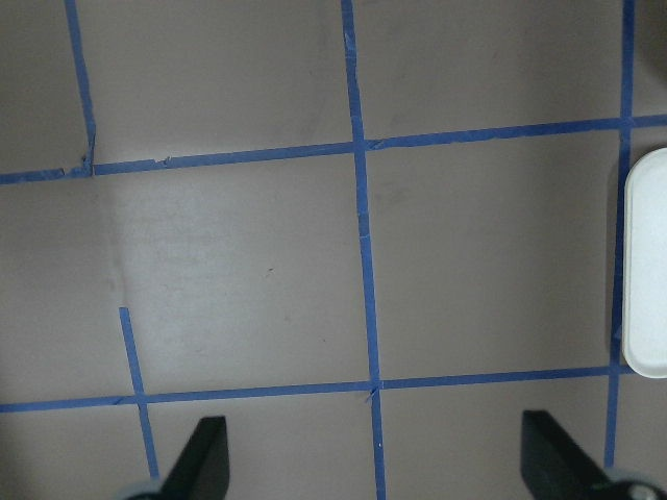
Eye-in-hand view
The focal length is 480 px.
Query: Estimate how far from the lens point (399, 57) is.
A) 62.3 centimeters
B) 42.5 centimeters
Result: B
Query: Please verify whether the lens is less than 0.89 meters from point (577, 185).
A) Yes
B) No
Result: A
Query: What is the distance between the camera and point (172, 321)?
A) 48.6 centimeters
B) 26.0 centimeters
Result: A
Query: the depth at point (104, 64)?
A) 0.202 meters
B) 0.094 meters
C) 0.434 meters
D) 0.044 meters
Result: C
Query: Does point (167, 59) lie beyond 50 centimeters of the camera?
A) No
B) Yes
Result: A
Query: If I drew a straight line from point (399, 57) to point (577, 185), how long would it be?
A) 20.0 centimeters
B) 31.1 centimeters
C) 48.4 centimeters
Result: A
